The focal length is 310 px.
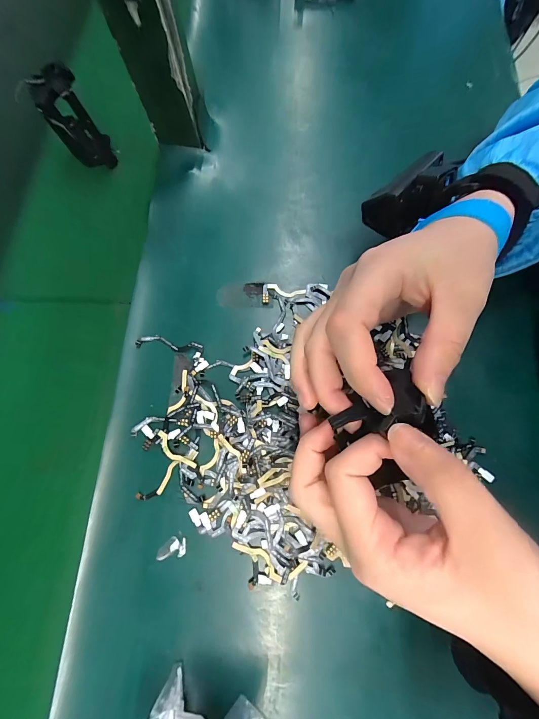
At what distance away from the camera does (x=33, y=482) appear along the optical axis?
15.01 inches

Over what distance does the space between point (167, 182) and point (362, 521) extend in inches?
12.50

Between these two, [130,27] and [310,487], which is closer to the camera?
[310,487]

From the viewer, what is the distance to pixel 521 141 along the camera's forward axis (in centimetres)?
20.5

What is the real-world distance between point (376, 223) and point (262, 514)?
0.224 meters

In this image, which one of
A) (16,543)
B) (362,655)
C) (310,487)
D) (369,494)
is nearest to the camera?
(369,494)

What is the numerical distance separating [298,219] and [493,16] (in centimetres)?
78.0

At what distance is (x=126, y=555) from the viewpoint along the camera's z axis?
0.211 meters

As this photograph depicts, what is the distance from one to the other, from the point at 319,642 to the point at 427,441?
0.159 metres

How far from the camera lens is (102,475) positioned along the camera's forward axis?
0.223 meters

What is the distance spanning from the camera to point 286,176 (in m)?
0.303

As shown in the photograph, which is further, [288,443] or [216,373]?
[216,373]

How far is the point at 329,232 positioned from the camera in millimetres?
280

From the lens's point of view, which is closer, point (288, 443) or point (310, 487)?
point (310, 487)

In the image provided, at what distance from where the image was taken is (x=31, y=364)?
0.412 metres

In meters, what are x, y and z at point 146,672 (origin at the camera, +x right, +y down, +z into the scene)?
(-0.077, 0.195, 0.196)

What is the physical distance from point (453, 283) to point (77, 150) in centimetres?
35.9

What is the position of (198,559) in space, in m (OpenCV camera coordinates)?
(-0.048, 0.134, 0.211)

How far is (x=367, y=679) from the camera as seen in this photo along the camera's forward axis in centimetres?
19.1

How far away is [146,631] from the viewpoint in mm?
200

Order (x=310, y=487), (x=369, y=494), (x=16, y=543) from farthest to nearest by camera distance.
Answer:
(x=16, y=543) → (x=310, y=487) → (x=369, y=494)

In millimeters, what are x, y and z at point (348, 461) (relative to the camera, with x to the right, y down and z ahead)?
(38, 48, 150)

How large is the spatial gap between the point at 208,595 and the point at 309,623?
0.221ft
